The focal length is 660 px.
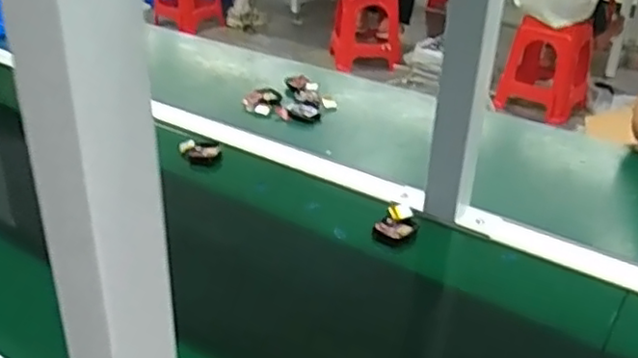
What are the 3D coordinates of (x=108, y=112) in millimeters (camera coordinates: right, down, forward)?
(-86, -27, 269)

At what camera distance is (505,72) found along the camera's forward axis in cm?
284.9

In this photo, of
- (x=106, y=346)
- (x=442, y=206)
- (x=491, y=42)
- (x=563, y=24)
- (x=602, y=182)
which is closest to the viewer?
(x=106, y=346)

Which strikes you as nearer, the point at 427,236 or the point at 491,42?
the point at 491,42

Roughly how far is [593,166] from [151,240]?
701 millimetres

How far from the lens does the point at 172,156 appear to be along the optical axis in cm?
80.9

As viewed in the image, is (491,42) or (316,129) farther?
(316,129)

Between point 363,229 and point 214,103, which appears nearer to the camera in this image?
point 363,229

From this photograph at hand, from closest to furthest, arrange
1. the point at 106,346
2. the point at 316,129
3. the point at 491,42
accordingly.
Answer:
the point at 106,346 → the point at 491,42 → the point at 316,129

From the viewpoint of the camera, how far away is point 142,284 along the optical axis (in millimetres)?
323

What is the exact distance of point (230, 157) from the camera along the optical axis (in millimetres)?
838

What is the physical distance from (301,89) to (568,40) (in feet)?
6.358

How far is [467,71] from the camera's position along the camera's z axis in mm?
635

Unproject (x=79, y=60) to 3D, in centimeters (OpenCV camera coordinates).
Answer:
(-9.2, -4.6, 25.2)

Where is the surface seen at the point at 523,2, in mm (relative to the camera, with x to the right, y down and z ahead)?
(829, -716, 2659)

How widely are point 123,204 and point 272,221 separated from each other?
35.1cm

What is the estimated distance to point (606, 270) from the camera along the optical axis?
65.4cm

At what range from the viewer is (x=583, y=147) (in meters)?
0.895

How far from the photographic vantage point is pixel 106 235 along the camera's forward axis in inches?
11.47

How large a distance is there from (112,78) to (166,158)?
53.9 centimetres

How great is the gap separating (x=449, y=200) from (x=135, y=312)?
1.449 ft

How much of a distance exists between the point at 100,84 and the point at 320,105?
71.5cm

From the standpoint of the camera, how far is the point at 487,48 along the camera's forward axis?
0.627 metres
